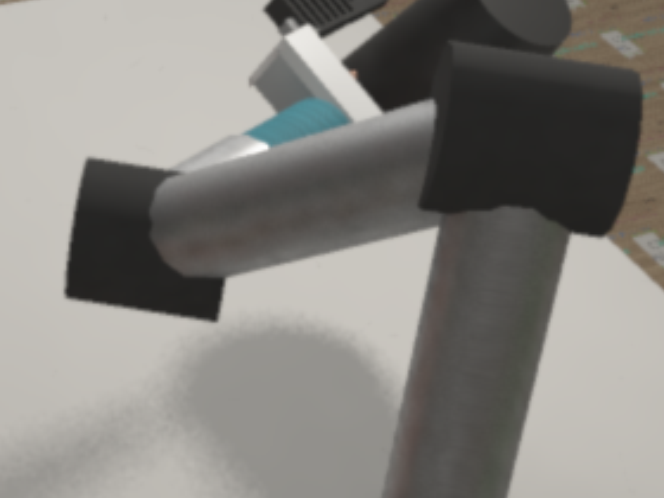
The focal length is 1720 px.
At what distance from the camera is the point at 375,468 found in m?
1.008

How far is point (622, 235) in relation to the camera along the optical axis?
8.722 feet

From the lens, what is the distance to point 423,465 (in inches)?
26.01

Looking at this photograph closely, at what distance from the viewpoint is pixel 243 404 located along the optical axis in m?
1.030
